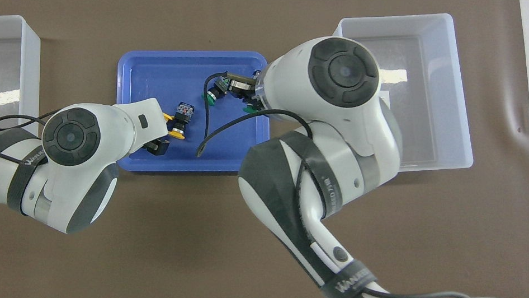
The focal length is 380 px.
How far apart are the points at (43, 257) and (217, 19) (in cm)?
65.8
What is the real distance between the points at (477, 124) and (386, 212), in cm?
29.7
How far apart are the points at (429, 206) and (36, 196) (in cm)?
80.8
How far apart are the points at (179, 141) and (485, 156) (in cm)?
69.5
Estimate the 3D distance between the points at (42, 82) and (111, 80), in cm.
15.7
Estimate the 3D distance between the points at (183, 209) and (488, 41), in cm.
81.3
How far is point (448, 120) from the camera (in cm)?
85.2
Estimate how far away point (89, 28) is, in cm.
90.0
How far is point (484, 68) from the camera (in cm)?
89.4
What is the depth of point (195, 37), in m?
0.901
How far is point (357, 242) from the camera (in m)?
0.848
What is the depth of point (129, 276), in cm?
82.6
